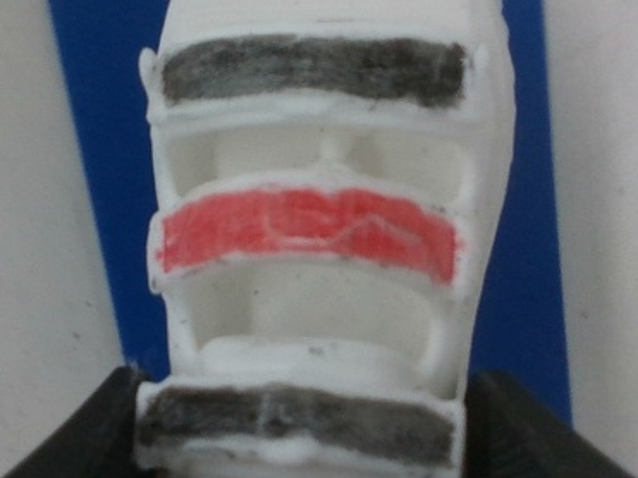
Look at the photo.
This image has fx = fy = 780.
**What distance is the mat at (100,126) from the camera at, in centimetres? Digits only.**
15.3

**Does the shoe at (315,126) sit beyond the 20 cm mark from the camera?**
no

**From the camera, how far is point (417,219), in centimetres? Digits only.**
10.2

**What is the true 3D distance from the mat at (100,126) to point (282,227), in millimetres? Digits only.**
72

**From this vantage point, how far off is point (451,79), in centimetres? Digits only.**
9.9

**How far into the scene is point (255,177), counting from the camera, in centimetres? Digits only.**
10.0

